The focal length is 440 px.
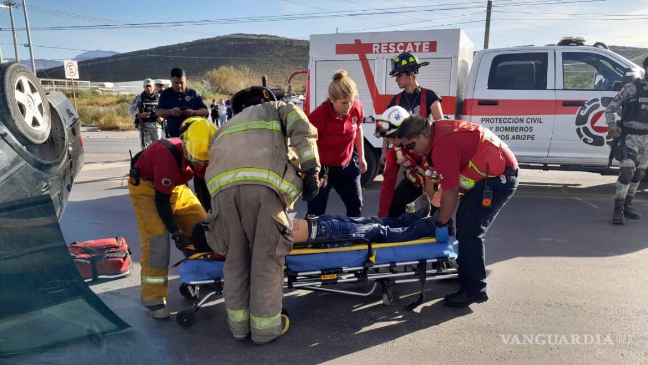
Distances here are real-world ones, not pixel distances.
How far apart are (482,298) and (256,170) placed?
2.02 meters

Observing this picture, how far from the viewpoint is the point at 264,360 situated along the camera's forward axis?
273 cm

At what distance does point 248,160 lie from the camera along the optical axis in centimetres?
271

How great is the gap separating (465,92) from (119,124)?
20.4m

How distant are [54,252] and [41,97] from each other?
125 centimetres

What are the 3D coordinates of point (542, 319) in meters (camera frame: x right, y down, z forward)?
(1.59, 1.00, 3.19)

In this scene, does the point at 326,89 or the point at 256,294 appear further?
the point at 326,89

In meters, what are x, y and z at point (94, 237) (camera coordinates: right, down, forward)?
(-2.67, 0.65, 5.09)

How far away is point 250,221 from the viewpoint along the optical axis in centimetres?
281

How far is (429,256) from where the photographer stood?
3316mm

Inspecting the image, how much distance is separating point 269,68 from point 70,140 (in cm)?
7278

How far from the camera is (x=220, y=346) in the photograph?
9.54 feet

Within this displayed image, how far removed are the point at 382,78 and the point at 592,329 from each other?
4844 millimetres

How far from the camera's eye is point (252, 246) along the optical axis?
114 inches

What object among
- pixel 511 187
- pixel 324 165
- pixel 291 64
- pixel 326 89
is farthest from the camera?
pixel 291 64

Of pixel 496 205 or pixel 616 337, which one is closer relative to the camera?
pixel 616 337

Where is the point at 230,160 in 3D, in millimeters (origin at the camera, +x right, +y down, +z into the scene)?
(-581, -135, 2725)

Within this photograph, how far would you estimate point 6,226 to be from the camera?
2449 millimetres

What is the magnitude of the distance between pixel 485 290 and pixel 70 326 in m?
2.95

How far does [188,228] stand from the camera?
3.71 meters

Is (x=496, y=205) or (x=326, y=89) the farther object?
(x=326, y=89)

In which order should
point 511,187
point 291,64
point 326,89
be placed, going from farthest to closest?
point 291,64
point 326,89
point 511,187

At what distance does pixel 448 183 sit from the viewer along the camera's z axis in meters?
3.19
